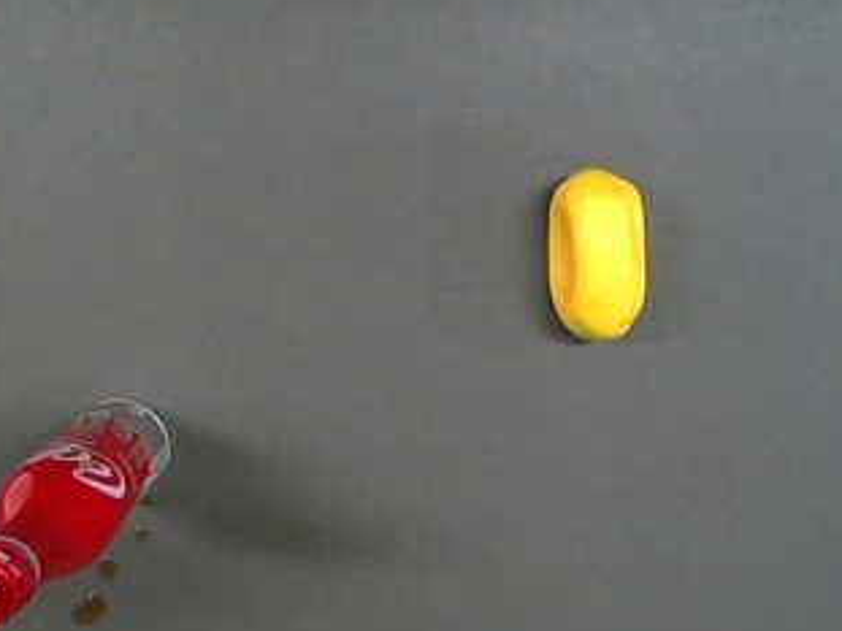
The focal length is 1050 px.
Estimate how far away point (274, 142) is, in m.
0.523
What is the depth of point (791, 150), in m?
0.518
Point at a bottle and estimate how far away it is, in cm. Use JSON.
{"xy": [69, 505], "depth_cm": 43.2}
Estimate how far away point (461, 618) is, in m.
0.570
